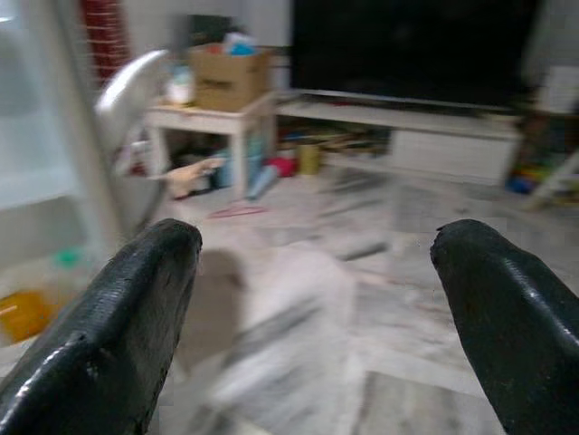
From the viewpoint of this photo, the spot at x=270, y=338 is 1038 mm away.
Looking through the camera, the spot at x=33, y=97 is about 473 mm away.
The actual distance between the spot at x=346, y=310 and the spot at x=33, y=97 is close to 941 mm.
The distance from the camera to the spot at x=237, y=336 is 1043 mm.
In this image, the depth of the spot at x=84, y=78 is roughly 484 mm.
